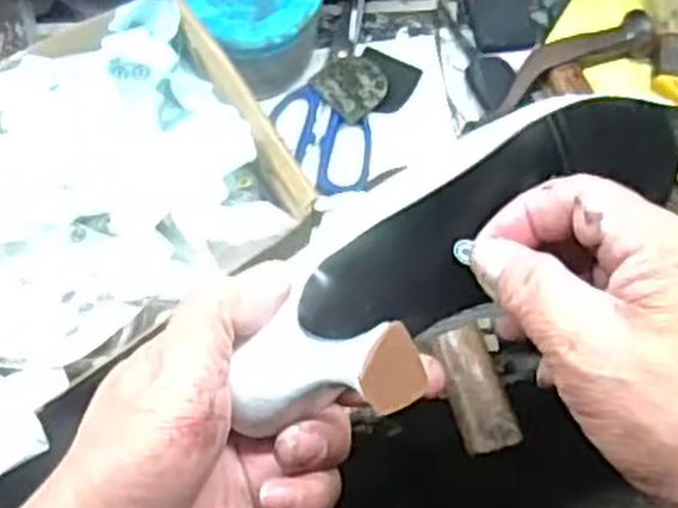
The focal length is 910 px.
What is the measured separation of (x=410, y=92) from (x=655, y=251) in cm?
40.2

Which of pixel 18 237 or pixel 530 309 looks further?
pixel 18 237

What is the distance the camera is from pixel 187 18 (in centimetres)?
55.8

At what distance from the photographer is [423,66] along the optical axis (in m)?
0.690

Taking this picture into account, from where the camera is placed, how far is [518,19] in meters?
0.688

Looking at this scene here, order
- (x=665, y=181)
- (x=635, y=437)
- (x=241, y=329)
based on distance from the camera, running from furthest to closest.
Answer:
(x=665, y=181)
(x=241, y=329)
(x=635, y=437)

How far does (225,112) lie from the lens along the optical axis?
582 millimetres

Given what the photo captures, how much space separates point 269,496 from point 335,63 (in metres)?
0.404

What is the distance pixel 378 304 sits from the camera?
0.361 meters

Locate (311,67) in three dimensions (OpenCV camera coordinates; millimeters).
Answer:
(-20, -140, 676)

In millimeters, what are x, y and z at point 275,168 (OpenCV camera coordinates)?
(-38, -51, 547)

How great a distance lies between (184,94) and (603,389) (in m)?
0.362

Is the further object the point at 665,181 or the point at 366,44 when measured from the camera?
the point at 366,44

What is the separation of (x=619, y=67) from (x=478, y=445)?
0.958 feet

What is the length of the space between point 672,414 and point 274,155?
1.019ft

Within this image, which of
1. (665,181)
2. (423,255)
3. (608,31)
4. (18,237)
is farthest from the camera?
(608,31)

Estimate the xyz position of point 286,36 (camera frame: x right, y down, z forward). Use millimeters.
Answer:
(-35, -144, 595)

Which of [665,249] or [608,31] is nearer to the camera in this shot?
[665,249]

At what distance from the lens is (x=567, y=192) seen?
33.3 centimetres

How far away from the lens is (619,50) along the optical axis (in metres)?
0.663

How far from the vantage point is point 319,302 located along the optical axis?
0.349 m

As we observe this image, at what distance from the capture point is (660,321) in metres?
0.297

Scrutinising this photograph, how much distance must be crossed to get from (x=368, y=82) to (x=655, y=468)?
41.8cm
